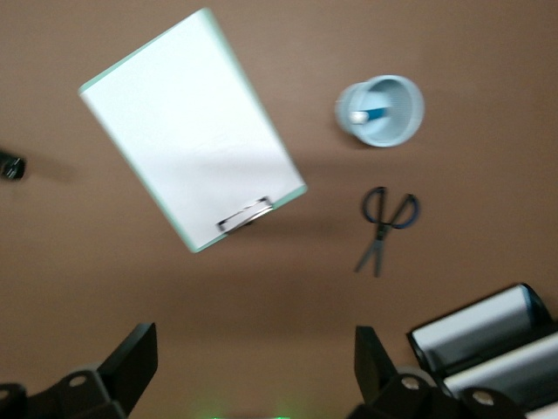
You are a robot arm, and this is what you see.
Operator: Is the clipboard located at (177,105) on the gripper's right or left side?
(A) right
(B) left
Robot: (B) left
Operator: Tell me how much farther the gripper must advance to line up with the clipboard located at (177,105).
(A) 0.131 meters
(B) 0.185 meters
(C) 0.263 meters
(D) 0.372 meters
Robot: (D) 0.372 meters
